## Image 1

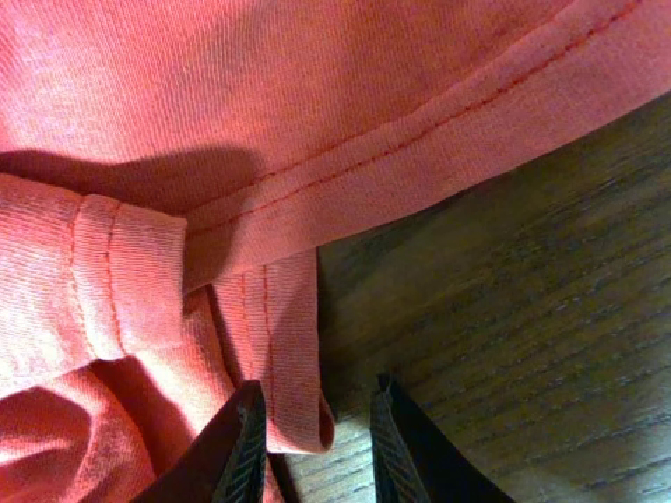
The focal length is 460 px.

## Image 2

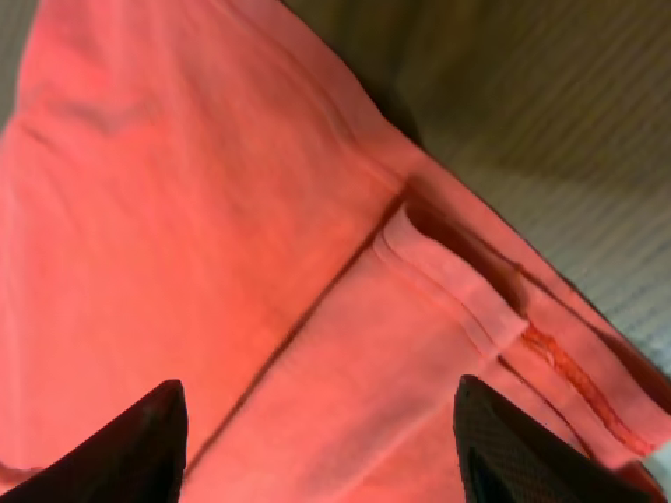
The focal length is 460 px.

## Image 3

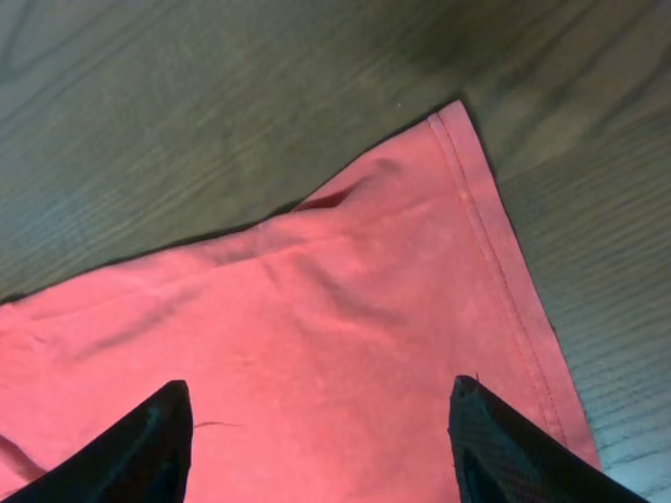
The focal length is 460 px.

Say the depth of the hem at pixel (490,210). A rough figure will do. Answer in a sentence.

The hem at pixel (490,210) sits about 0.23 metres away.

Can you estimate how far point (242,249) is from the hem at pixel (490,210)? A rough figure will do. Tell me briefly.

Just about 0.14 metres.

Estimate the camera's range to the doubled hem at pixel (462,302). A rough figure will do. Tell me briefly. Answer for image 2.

Depth: 0.17 metres.

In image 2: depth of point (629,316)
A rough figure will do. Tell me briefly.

About 0.15 metres from the camera.

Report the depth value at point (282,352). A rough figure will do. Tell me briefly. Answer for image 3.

0.28 metres.

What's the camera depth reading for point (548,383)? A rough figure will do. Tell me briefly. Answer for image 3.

0.23 metres or so.

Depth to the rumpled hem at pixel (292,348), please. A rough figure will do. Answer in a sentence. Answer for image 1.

That's 0.09 metres.

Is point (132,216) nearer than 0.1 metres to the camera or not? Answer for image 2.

No

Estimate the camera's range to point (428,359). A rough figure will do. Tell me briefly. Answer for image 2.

About 0.18 metres.

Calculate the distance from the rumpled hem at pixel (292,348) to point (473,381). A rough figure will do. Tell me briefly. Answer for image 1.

roughly 0.04 metres

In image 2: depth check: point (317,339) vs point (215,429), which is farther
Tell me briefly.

point (215,429)

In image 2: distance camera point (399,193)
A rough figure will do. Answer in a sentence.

Point (399,193) sits about 0.17 metres away.

